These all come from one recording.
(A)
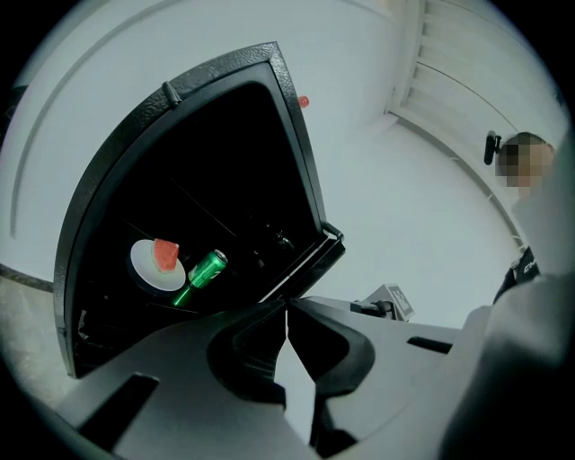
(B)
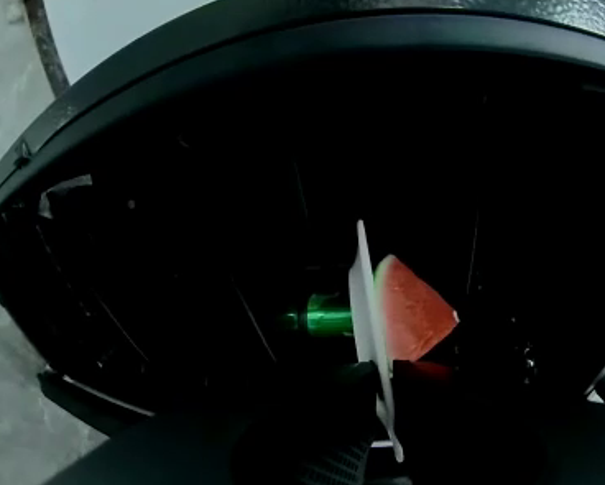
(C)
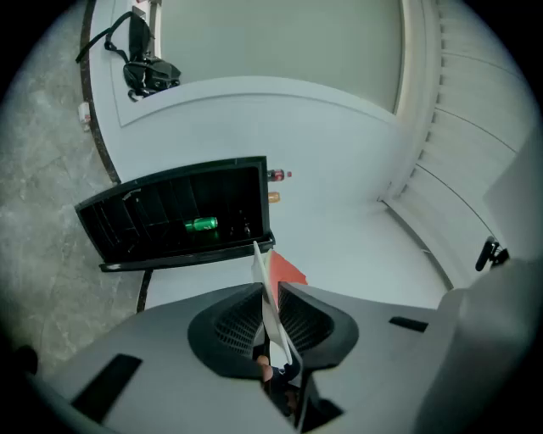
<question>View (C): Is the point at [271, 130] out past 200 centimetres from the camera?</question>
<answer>nope</answer>
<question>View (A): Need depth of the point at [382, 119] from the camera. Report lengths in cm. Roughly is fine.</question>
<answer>It's roughly 105 centimetres from the lens.</answer>
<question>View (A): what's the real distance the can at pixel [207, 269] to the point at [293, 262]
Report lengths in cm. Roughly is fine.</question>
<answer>Just about 24 centimetres.</answer>
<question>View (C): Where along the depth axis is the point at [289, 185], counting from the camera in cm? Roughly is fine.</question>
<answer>The depth is 96 centimetres.</answer>
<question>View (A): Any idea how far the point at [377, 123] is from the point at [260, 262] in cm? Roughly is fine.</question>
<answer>About 165 centimetres, straight-line.</answer>
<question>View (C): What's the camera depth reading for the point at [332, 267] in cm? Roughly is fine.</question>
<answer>About 89 centimetres from the camera.</answer>
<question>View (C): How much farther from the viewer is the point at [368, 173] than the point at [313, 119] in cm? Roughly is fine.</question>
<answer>About 43 centimetres further away.</answer>
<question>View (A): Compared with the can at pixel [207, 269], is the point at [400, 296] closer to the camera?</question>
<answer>yep</answer>
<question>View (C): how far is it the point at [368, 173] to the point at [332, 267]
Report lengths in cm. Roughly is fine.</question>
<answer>~104 centimetres</answer>
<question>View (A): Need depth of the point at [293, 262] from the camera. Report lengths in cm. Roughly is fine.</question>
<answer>Somewhere near 33 centimetres.</answer>
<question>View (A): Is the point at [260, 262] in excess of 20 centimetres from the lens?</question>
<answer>yep</answer>
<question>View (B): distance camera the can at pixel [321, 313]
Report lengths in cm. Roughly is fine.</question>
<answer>34 centimetres from the camera.</answer>
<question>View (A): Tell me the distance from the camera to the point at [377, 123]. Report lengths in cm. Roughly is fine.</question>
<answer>Roughly 102 centimetres.</answer>
